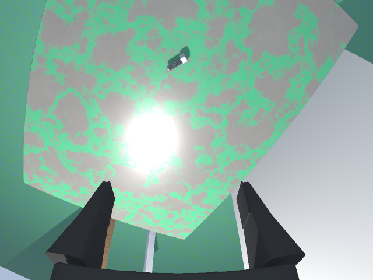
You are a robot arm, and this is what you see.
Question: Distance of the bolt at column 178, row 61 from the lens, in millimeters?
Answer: 370 millimeters

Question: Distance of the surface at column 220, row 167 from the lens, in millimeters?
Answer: 520 millimeters

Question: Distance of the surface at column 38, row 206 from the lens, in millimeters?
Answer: 1621 millimeters

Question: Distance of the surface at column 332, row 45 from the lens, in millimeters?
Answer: 356 millimeters

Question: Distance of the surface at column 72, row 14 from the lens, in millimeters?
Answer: 321 millimeters

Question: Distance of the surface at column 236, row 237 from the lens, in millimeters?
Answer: 1842 millimeters

